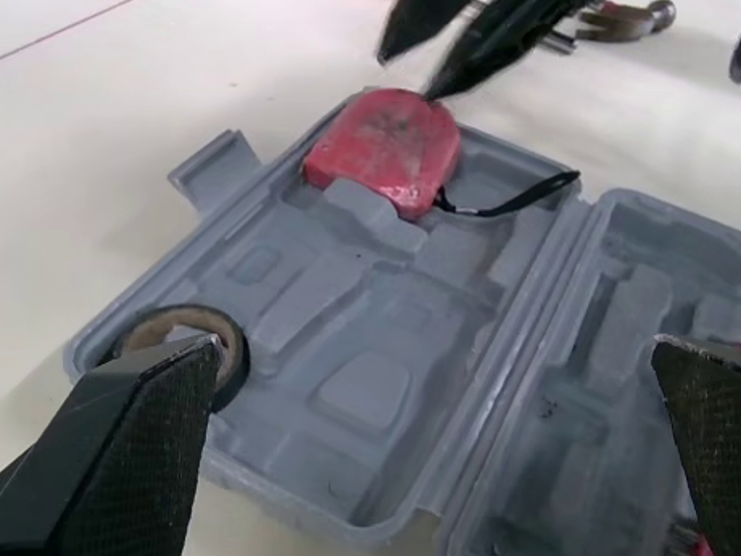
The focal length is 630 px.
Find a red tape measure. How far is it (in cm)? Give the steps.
Pixel: (382, 149)
Opposite edges: (330, 126), (453, 170)
Size in the image = √((453 - 330)² + (170 - 126)²) = 131 px
Physical size ≈ 6.1 cm
Distance = focal length × physical size / size in the image = 630 × 6.1 / 131 = 29.3 cm
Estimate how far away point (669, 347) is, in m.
0.10
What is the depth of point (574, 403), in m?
0.22
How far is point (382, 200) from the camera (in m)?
0.27
